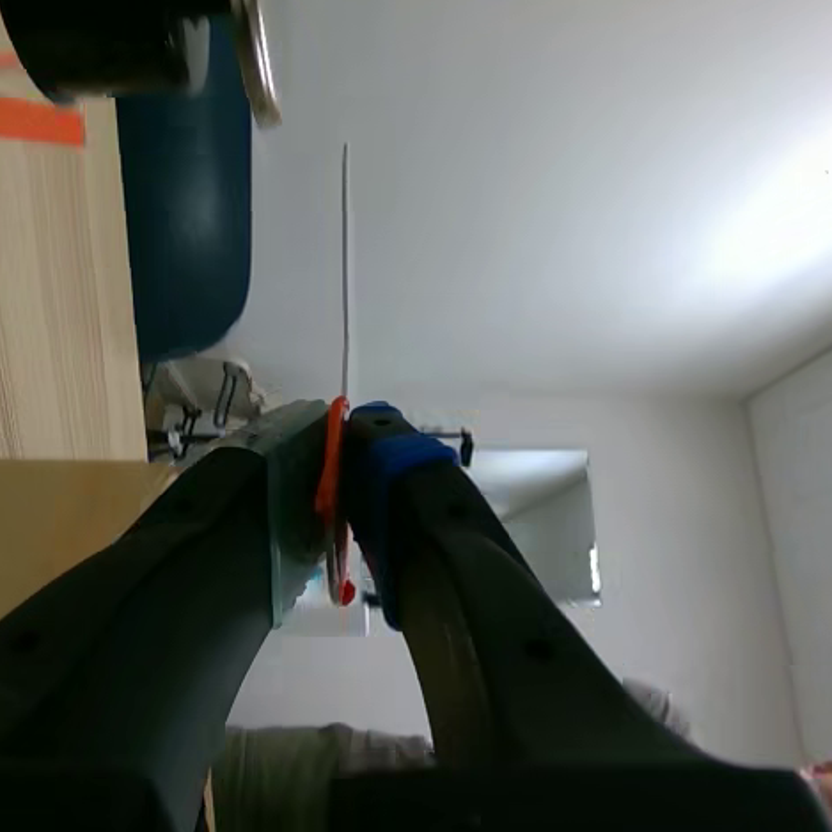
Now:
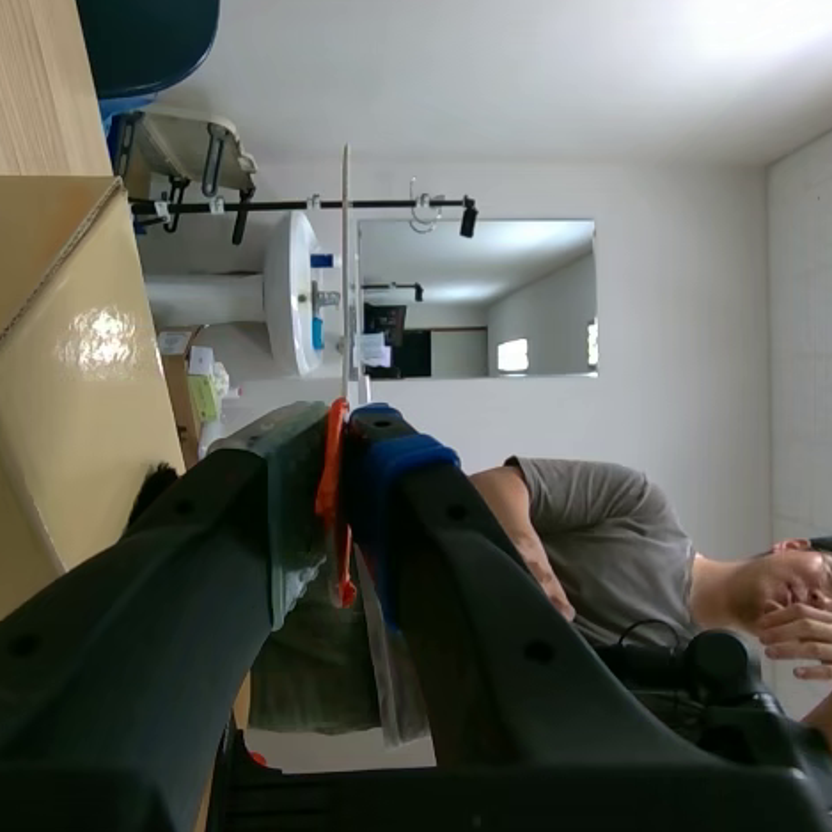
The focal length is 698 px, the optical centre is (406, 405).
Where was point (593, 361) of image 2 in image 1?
[596, 587]
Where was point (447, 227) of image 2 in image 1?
hidden
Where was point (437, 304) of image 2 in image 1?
hidden
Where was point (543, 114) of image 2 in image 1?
[533, 355]
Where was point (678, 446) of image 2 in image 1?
[692, 679]
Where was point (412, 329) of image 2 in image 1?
hidden
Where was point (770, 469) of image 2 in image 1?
[793, 705]
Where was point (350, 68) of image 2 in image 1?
[357, 317]
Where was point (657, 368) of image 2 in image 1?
[661, 595]
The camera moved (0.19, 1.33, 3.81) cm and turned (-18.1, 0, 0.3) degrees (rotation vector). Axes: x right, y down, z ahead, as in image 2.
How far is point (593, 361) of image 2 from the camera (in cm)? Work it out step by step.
Match in image 1: (596, 587)
Lens distortion: small
With the camera's turn undone = (596, 587) rotated by (18.1, 0, -0.3) degrees = (591, 362)
Parallax in x = 591 − 593 = -2 px, too small to triangulate
Depth ≈ 257.4 cm
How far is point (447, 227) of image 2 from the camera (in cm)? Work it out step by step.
Match in image 1: hidden, so can't triangulate
Depth ≈ 262.9 cm
